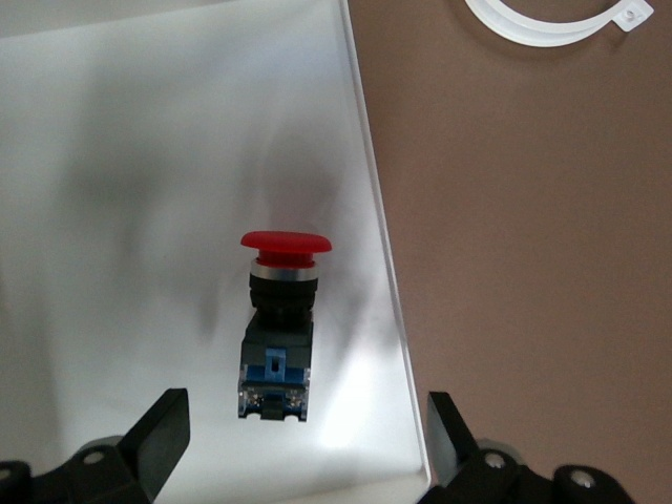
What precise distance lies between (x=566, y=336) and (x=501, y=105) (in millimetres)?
204

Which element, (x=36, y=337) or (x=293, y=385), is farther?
(x=36, y=337)

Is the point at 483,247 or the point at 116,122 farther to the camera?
the point at 483,247

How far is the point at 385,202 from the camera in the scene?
1.118 feet

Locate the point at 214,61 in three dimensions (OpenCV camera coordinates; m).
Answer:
(-0.058, -0.091, 0.190)

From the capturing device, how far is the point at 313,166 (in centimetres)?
19.7

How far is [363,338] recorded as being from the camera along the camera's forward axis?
204 mm

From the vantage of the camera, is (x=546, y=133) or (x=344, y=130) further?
(x=546, y=133)

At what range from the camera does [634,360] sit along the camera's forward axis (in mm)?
348

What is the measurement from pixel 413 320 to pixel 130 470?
269 mm

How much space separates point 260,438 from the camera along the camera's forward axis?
20.5cm

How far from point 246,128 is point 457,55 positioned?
0.23 metres

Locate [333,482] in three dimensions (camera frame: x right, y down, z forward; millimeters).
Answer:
(-3, 118, 207)

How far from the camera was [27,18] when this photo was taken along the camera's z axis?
0.601ft

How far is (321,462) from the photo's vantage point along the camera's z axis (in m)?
0.21

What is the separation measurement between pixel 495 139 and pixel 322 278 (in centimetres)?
22.4

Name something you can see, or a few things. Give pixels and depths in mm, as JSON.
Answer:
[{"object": "red button", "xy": [284, 315], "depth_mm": 172}]

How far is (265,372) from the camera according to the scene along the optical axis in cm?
17.0
